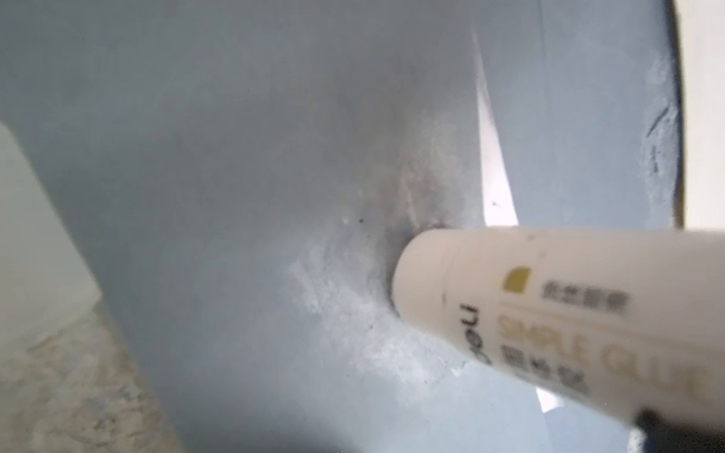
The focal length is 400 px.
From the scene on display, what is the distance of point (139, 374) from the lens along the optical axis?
0.228 feet

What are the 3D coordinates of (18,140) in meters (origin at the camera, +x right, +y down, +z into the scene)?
(-0.052, -0.012, 0.059)

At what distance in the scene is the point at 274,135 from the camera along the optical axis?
0.249ft

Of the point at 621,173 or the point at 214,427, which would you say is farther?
the point at 621,173

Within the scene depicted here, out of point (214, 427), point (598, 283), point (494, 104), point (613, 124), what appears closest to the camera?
point (598, 283)

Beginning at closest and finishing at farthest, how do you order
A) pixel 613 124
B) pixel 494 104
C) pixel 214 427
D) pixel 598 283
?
pixel 598 283 → pixel 214 427 → pixel 494 104 → pixel 613 124

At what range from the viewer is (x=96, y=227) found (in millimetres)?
64

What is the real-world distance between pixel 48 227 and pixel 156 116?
0.078ft

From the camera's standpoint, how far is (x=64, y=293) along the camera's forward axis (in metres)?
0.06

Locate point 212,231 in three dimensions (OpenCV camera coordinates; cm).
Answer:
(-2.8, 0.1, 7.3)

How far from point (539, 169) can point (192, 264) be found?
0.290 feet

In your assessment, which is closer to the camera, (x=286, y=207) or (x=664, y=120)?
(x=286, y=207)

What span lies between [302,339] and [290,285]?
12 mm

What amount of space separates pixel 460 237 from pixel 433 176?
0.02 metres

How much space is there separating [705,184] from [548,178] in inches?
3.04

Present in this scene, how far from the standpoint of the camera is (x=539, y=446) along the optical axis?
12.2cm

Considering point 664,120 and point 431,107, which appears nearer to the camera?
point 431,107

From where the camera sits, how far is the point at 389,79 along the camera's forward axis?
8.5 cm

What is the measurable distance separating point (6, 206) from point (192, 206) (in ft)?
0.09

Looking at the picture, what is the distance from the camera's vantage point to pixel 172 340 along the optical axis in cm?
7.1

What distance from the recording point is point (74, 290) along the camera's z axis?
0.210 ft

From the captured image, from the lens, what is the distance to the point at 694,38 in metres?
0.13

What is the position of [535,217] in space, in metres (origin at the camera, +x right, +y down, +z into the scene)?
(0.046, -0.001, 0.109)
